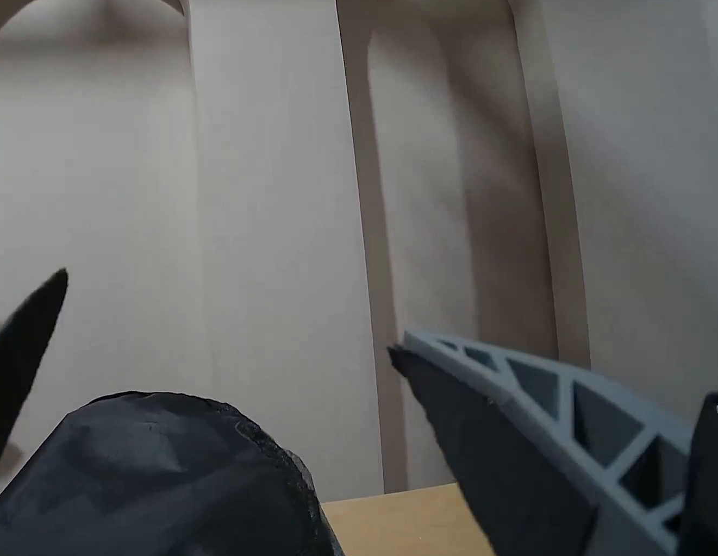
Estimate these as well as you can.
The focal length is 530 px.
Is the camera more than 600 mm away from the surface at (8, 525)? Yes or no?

No

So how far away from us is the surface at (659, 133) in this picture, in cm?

206.1 cm

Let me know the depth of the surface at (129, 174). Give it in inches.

64.9 in

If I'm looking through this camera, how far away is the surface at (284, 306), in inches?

65.1 in

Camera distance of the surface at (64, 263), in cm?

160.1 cm

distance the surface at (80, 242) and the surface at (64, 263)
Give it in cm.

8.9 cm

